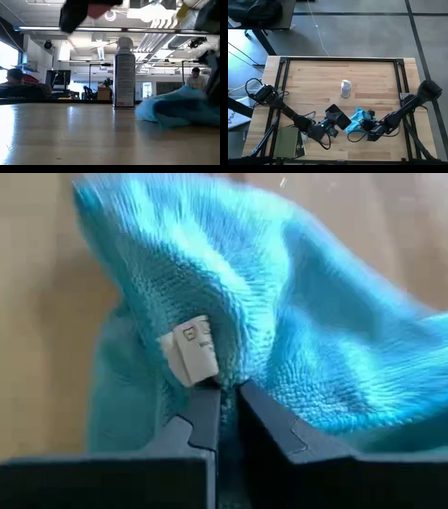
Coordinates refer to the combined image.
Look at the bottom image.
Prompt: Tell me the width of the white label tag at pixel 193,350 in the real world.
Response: 0.6 in

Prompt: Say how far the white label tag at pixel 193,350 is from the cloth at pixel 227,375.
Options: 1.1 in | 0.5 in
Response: 0.5 in

